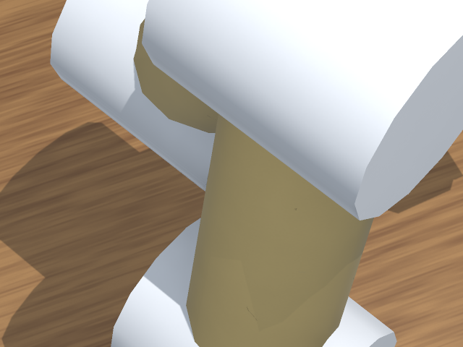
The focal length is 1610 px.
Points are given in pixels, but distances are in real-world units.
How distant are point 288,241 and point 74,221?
0.384m

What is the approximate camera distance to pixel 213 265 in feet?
2.053

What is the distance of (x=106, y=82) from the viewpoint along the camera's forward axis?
2.275 feet

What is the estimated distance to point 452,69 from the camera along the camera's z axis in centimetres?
51.0

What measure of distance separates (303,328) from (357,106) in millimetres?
165

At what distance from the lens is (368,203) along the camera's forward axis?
1.736 ft

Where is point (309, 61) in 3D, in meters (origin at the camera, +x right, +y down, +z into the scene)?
(0.024, -0.035, 0.502)

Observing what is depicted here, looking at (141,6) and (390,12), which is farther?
(141,6)

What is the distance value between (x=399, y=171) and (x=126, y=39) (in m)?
0.185

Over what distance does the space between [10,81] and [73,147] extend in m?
0.062

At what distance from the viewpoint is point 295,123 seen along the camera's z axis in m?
0.512

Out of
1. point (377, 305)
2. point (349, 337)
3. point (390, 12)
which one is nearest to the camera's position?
point (390, 12)

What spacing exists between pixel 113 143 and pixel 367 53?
0.495m

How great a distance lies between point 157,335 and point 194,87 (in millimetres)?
172

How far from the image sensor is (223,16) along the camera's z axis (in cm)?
51.5

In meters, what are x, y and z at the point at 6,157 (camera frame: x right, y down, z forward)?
(-0.136, -0.009, 0.973)

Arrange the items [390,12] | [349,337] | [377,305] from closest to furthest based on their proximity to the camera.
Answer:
[390,12] → [349,337] → [377,305]

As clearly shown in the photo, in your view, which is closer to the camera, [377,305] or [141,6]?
[141,6]

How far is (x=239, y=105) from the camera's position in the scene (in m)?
0.527

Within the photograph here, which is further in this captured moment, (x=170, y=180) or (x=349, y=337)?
(x=170, y=180)

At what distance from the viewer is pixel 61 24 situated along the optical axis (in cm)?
69.7

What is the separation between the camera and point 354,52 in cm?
49.8

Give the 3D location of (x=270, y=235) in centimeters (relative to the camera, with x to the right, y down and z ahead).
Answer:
(1.4, 2.3, 58.7)
